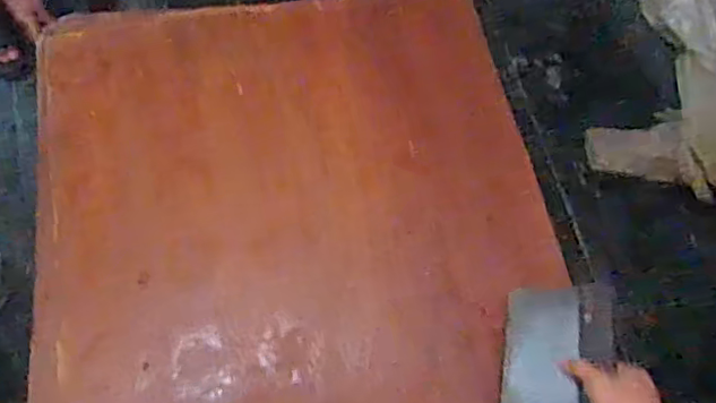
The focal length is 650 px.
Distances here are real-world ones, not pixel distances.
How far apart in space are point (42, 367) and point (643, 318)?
0.611 m

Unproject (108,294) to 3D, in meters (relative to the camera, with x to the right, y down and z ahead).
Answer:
(-0.279, 0.104, 0.691)

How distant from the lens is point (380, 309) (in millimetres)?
742

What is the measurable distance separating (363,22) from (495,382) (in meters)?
0.499

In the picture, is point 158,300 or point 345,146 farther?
point 345,146

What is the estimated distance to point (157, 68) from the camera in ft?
2.746

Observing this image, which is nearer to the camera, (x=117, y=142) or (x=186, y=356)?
(x=186, y=356)

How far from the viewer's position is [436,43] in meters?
0.898

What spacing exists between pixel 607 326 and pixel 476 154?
260 mm

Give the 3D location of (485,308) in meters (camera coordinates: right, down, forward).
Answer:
(0.140, 0.120, 0.741)

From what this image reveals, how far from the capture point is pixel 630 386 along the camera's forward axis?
2.002 feet

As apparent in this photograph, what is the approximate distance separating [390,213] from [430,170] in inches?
2.96

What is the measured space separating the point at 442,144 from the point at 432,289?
0.190 metres

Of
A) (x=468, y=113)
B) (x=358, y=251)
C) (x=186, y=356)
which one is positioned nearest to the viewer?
(x=186, y=356)

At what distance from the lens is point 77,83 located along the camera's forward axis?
0.799 metres

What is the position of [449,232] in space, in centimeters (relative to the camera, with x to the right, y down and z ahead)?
(10.7, 3.8, 79.3)

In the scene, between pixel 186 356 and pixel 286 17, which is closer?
pixel 186 356

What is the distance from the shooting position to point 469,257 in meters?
0.777

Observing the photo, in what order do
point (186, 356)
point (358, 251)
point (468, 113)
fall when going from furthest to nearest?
point (468, 113)
point (358, 251)
point (186, 356)

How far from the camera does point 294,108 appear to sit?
0.833 metres

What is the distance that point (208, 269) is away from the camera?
2.368 ft

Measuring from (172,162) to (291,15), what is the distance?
0.268 m

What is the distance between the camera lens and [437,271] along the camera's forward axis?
0.770 m
